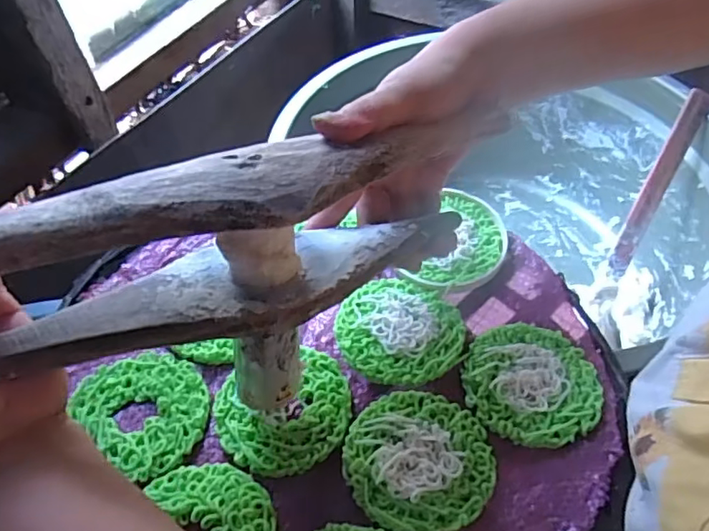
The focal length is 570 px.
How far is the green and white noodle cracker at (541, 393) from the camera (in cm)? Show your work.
Endpoints: (462, 385), (602, 386)
Physical size ≈ 8.4 cm
Size in the image = √((602 − 462)² + (386 − 385)²) = 140 px
Distance = focal length × physical size / size in the image = 570 × 8.4 / 140 = 34.2 cm
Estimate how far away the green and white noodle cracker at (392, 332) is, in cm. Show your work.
Endpoints: (333, 330), (466, 330)
Physical size ≈ 8.5 cm
Size in the image = 466 − 333 = 133 px
Distance = focal length × physical size / size in the image = 570 × 8.5 / 133 = 36.4 cm
